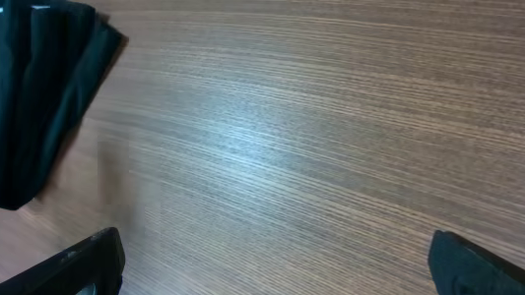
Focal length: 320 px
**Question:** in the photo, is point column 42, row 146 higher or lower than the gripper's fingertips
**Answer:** Point column 42, row 146 is higher in the photo.

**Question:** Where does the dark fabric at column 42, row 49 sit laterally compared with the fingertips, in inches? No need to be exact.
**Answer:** 12in left or so.

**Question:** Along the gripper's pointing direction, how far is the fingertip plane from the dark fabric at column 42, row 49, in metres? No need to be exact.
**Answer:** The dark fabric at column 42, row 49: 0.31m.

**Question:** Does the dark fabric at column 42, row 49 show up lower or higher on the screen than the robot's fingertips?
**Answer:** In the photo, the dark fabric at column 42, row 49 appears higher than the robot's fingertips.

